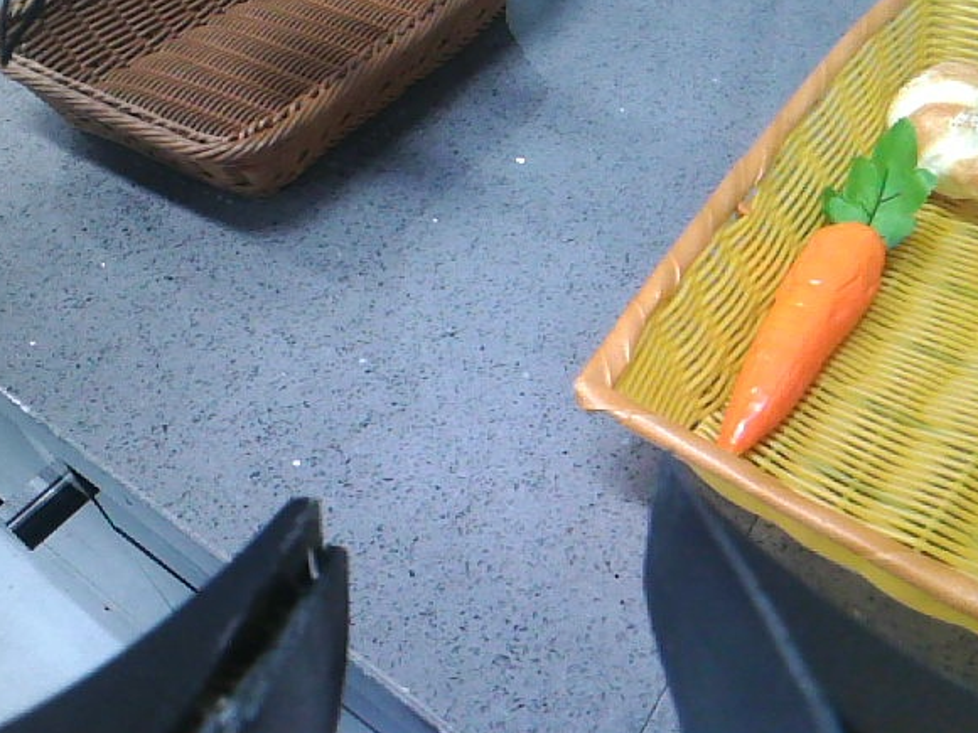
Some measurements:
side-to-side offset of the toy carrot at (828, 285) from fingertips
Right 15.3 centimetres.

Give the along-axis distance from the fingertip plane to the toy carrot at (828, 285).
Approximately 25.7 centimetres.

